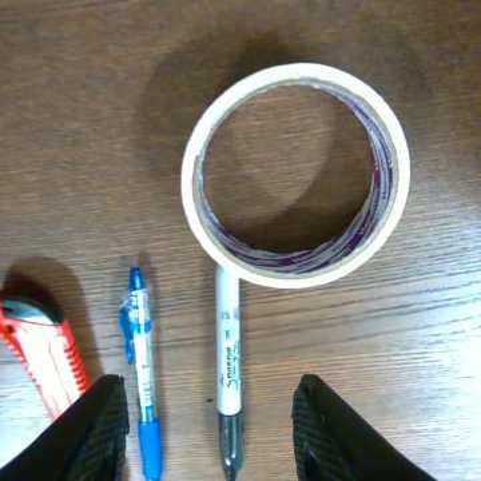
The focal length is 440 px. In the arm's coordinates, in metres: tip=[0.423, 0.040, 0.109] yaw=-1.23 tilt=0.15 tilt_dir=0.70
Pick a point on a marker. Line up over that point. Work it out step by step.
Marker: pixel (230, 361)
Where the gripper would land: (225, 251)
Error right in the image ≈ 0.003 m
Error up in the image ≈ -0.061 m
Image right, in the arm's axes = (cos(yaw), sin(yaw)) = (cos(-1.23), sin(-1.23)) = (0.334, -0.942)
Image up, in the arm's axes = (-sin(yaw), cos(yaw)) = (0.942, 0.334)
Move = error right × image right + error up × image up = 0.003 × (0.334, -0.942) + (-0.061) × (0.942, 0.334) = (-0.056, -0.023) m
New position = tip + move = (0.423, 0.040) + (-0.056, -0.023) = (0.367, 0.017) m
Distance to move = √((-0.056)² + (-0.023)²) = 0.061 m
Lined up before moving (within 0.02 m)? 0.061 ≥ 0.02, so no
